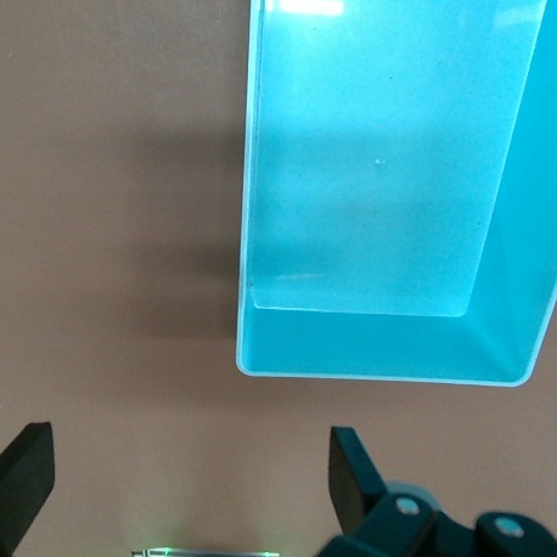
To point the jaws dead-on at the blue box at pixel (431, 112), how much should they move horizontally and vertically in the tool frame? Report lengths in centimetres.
right by 18.7 centimetres, up by 16.3 centimetres
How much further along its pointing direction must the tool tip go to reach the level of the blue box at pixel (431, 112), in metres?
0.253 metres
